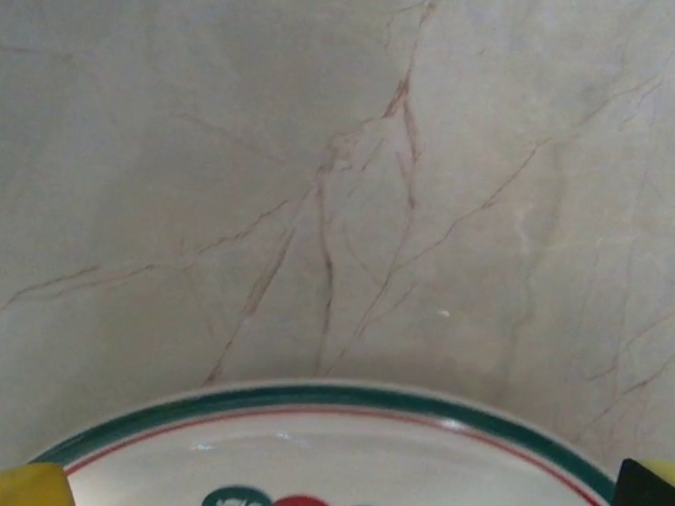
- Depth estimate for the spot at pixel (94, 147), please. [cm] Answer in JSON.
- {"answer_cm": 9.9}
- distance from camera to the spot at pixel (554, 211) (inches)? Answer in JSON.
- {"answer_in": 4.1}
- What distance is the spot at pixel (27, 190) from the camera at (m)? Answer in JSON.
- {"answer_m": 0.101}
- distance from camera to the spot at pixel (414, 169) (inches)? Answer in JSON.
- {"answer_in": 4.0}
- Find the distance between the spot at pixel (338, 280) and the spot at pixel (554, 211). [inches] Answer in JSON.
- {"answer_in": 1.7}
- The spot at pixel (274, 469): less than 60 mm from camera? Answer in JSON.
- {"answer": false}
